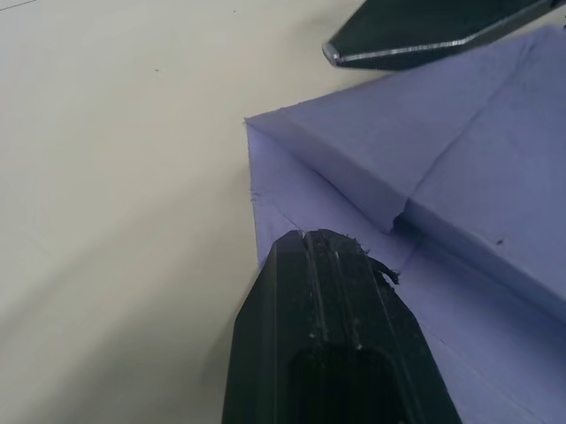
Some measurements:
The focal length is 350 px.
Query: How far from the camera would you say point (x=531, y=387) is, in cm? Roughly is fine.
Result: It's roughly 8 cm from the lens.
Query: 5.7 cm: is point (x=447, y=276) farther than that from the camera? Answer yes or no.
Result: yes
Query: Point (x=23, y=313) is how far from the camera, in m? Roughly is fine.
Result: 0.09 m.
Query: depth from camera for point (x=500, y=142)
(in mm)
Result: That's 100 mm.
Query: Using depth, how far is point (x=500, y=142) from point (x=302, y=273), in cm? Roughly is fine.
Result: ~7 cm
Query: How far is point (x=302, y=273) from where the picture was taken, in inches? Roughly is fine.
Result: 3 in.
